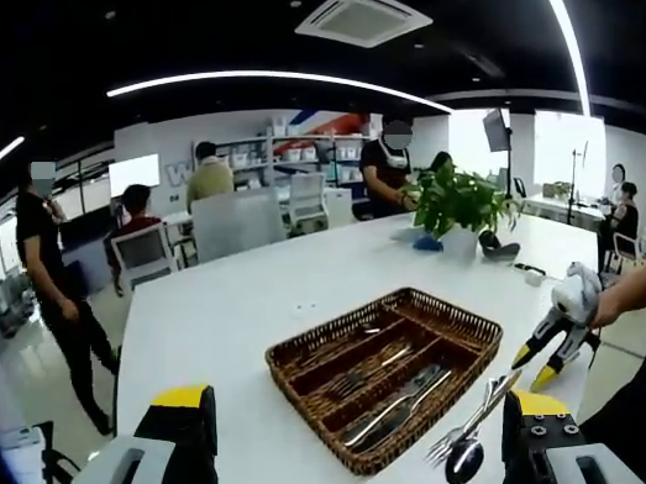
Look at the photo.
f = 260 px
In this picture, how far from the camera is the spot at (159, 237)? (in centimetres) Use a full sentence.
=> Relative to the camera, the spot at (159, 237) sits at a depth of 163.3 centimetres.
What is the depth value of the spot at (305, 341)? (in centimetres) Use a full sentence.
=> The distance between the lens and the spot at (305, 341) is 44.2 centimetres.
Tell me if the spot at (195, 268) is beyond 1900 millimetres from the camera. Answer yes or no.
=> no
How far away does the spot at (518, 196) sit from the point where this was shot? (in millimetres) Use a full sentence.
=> The distance from the camera to the spot at (518, 196) is 2552 millimetres.
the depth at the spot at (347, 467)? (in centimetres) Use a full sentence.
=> From the lens, the spot at (347, 467) is about 22.5 centimetres away.
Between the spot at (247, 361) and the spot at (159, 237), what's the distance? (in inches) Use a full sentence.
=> The spot at (247, 361) and the spot at (159, 237) are 63.4 inches apart.
